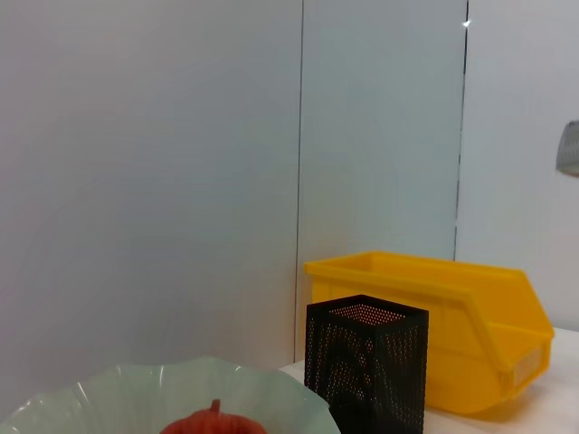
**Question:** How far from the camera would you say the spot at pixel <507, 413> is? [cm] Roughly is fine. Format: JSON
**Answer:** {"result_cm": 51}

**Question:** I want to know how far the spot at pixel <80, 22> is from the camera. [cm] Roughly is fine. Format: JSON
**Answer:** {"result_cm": 41}

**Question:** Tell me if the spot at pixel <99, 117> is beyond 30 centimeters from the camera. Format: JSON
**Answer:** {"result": true}

